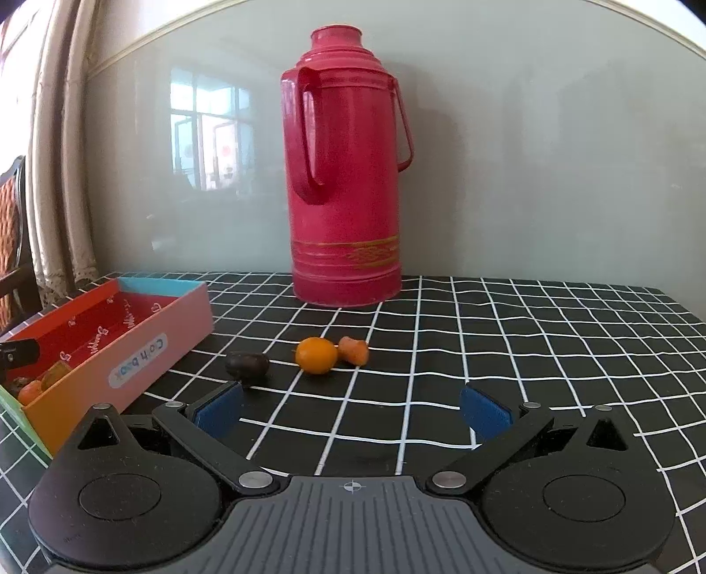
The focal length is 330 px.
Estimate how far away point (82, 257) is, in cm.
57.6
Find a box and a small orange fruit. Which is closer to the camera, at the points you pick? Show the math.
Box: pixel (96, 327), depth ≈ 32.8 cm
Small orange fruit: pixel (317, 355), depth ≈ 25.9 cm
Comparison: 25.9 < 32.8
Answer: small orange fruit
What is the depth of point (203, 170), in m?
0.527
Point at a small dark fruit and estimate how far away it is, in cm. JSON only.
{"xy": [246, 367], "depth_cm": 24.6}
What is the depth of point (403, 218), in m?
0.485
